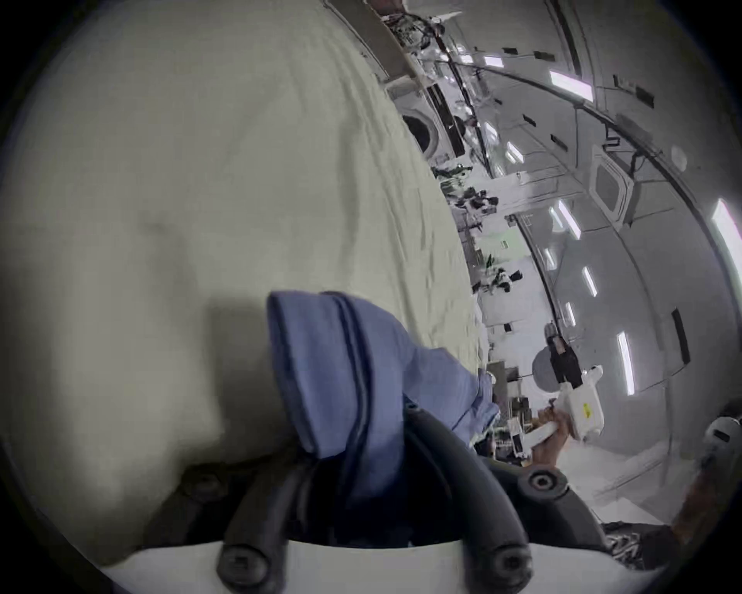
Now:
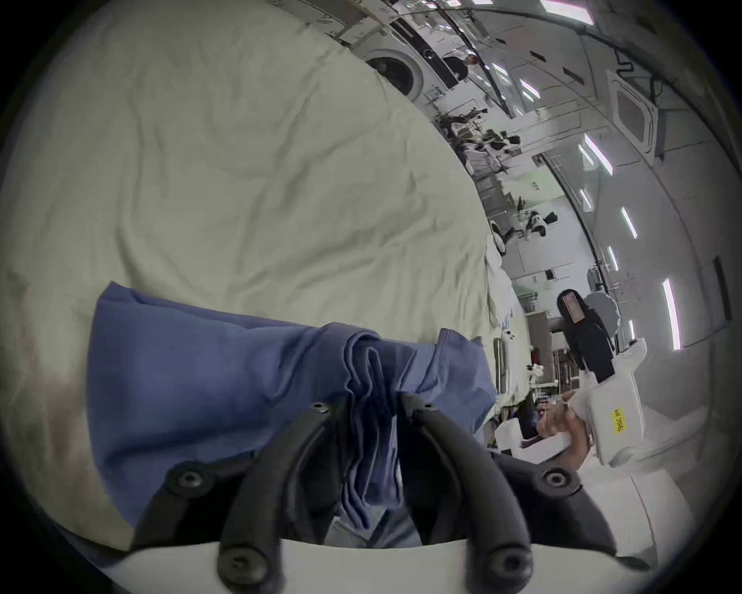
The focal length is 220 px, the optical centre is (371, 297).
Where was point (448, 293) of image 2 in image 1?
[465, 343]
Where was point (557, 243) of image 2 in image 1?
[518, 299]
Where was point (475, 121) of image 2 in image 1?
[458, 177]
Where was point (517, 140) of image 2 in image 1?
[495, 202]
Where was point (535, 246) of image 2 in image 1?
[497, 301]
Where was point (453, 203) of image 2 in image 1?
[461, 273]
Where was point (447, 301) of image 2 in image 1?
[465, 348]
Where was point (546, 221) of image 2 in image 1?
[512, 278]
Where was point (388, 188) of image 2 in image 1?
[447, 270]
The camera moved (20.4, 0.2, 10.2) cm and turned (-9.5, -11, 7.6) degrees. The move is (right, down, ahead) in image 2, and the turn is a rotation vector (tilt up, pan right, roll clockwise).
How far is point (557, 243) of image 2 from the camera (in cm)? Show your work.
Same point in image 1: (518, 299)
Lens distortion: too large to triangulate
Estimated depth ~ 336.3 cm
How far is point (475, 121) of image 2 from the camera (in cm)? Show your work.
Same point in image 1: (458, 177)
Lens distortion: too large to triangulate
Estimated depth ~ 446.1 cm
